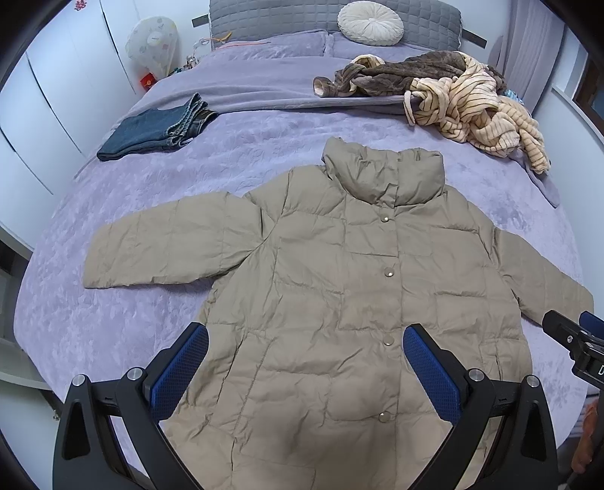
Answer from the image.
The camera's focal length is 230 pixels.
- For this image, is the camera closer to the surface at (x=388, y=303) or not, when compared with the surface at (x=185, y=381)? Answer in JSON.
- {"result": false}
- Estimate depth: the surface at (x=223, y=186). (Unit: mm) Answer in JSON.
- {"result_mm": 437}
- How far from the camera would you say the surface at (x=418, y=101) is? (Unit: mm) Answer in JSON.
- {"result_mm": 460}
- How much extra depth does the surface at (x=470, y=109) have over the surface at (x=123, y=307)? (Unit: mm) Answer in JSON.
- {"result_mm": 82}
